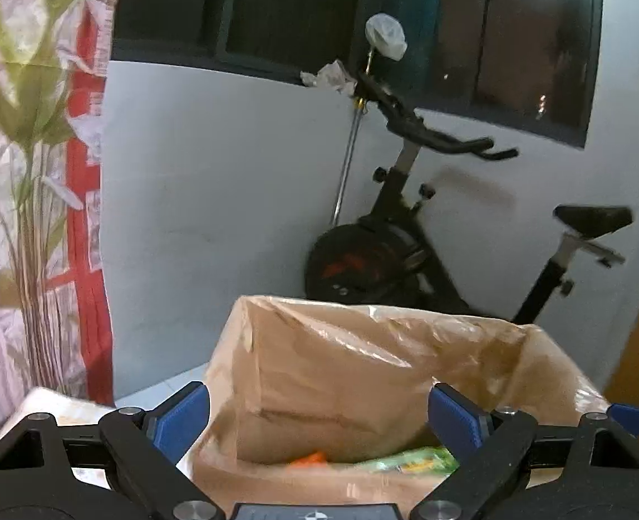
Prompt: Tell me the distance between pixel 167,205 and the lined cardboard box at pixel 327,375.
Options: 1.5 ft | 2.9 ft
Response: 2.9 ft

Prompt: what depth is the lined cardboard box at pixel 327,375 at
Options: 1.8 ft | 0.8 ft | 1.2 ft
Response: 1.2 ft

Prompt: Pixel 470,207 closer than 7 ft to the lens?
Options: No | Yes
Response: Yes

